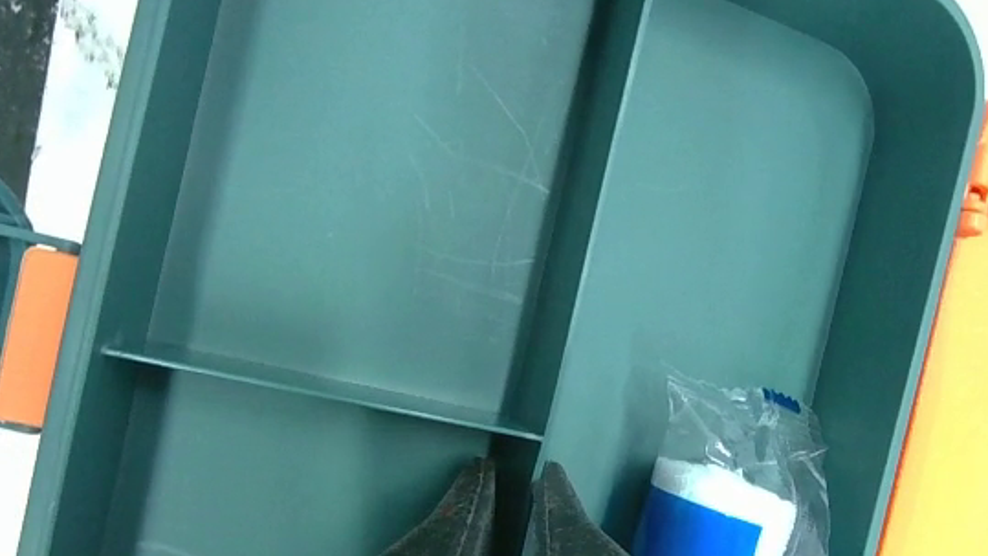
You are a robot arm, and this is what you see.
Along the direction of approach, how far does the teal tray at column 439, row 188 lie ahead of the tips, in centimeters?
4.1
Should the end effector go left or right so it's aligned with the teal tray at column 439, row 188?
left
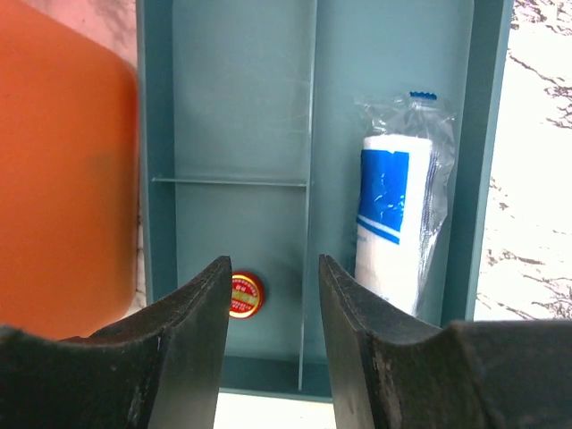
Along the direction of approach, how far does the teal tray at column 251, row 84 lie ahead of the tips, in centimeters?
8.5
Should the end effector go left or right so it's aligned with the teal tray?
left
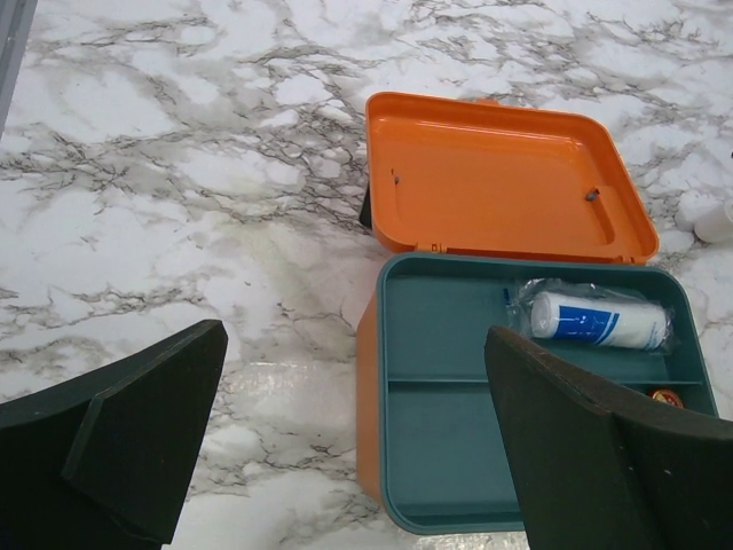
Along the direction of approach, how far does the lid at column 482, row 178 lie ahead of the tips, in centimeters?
22.0
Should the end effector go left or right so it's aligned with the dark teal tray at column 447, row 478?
right
